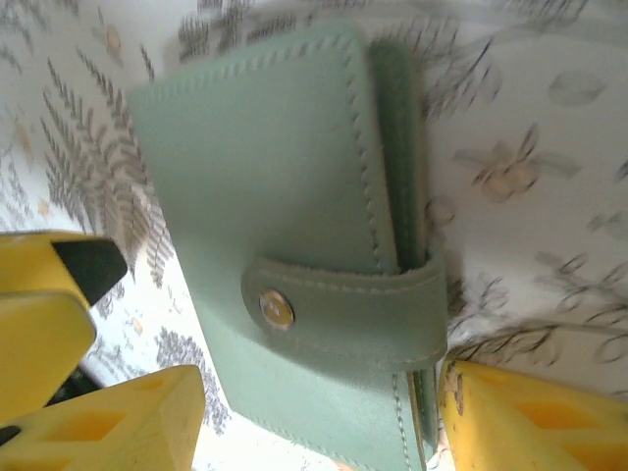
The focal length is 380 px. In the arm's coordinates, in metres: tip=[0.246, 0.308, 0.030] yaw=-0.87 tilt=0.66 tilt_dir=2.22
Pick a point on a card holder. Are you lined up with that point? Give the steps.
Card holder: at (282, 144)
Going straight down, the gripper lands at: (324, 378)
Gap right in the picture ≈ -0.008 m
Gap up in the picture ≈ 0.057 m
Picture right, in the arm's axes = (cos(yaw), sin(yaw)) = (cos(-0.87), sin(-0.87)) = (0.645, -0.764)
Picture up, in the arm's axes = (-sin(yaw), cos(yaw)) = (0.764, 0.645)
Move = gap right · picture right + gap up · picture up = -0.008 · (0.645, -0.764) + 0.057 · (0.764, 0.645) = (0.038, 0.043) m
Goal = tip + move = (0.246, 0.308) + (0.038, 0.043) = (0.284, 0.351) m
Length of the move = √(0.038² + 0.043²) = 0.057 m
Lined up (within 0.02 m)? 0.057 ≥ 0.02, so no
